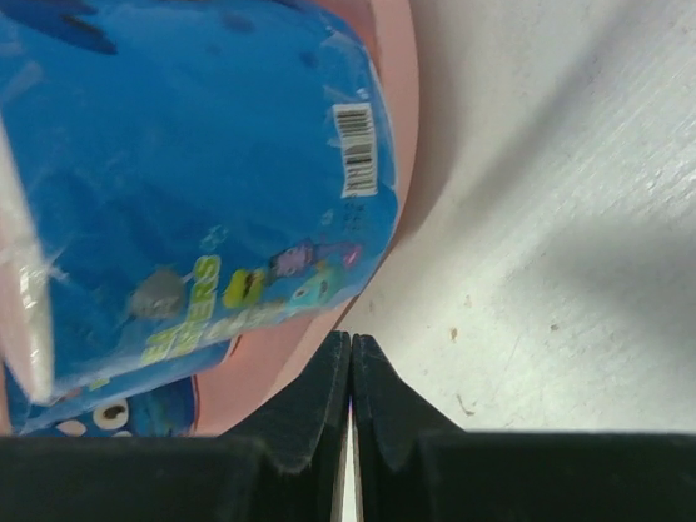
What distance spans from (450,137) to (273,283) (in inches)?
3.27

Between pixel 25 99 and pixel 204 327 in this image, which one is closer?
pixel 25 99

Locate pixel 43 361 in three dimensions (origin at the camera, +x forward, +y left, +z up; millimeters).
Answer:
(109, 61, -20)

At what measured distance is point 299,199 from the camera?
133 mm

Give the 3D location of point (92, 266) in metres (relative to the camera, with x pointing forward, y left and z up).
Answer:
(0.108, 0.050, -0.001)

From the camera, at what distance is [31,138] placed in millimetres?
100

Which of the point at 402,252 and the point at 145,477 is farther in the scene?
the point at 402,252

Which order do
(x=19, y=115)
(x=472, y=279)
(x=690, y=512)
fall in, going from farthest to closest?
(x=472, y=279) > (x=19, y=115) > (x=690, y=512)

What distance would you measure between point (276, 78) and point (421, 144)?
0.075 metres

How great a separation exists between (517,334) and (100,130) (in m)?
0.133

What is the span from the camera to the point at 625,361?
0.484 ft

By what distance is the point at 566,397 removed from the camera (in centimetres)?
16.5

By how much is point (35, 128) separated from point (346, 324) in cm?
16.8

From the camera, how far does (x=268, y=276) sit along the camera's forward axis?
0.136m

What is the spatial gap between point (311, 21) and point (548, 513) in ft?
0.459

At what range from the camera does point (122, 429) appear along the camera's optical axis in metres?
0.316

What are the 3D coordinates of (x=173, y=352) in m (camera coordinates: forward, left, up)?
(0.132, 0.042, -0.022)

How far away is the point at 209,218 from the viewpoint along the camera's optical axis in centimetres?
12.1

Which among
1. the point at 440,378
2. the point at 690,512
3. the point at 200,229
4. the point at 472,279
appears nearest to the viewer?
the point at 690,512

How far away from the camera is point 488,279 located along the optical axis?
0.180 metres

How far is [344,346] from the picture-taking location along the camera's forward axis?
0.128 metres

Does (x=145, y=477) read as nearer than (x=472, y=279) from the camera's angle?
Yes

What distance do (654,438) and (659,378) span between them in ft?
0.414
